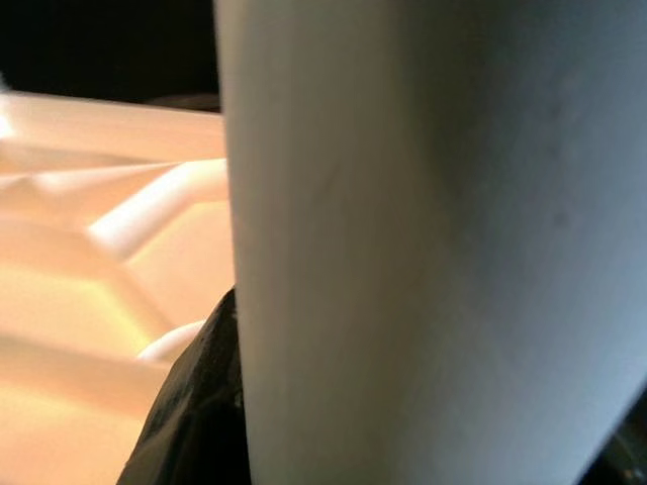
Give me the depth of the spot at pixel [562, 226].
1.8 inches from the camera.
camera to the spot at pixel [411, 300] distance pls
It's 1.9 inches away.
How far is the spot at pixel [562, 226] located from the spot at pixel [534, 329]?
approx 0.5 inches
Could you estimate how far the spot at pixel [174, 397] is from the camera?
Somewhere near 2.5 inches.
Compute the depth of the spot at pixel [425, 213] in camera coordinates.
I'd say 1.8 inches.
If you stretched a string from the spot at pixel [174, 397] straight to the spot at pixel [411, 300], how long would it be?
About 1.6 inches apart.
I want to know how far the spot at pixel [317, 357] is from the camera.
It's roughly 2.2 inches from the lens.
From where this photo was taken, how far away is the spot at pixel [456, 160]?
Estimated at 1.7 inches.
